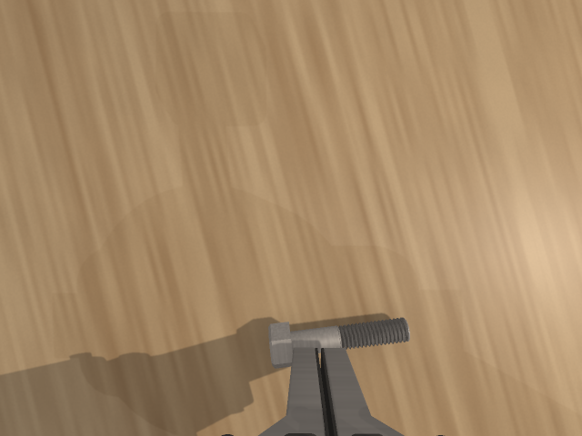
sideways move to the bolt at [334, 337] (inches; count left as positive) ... -0.2
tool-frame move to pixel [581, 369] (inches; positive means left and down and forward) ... [-3.7, +0.6, +0.6]
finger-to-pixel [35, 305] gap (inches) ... 3.7
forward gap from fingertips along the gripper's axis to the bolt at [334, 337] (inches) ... 0.3
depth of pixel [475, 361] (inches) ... 4.9
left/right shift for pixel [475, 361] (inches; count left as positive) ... -2.2
